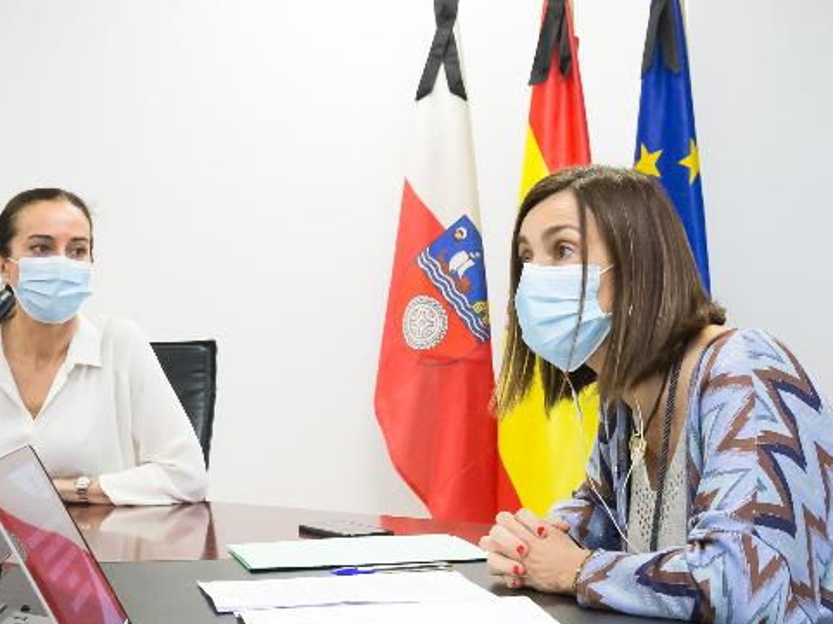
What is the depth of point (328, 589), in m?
1.665
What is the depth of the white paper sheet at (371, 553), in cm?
194.4
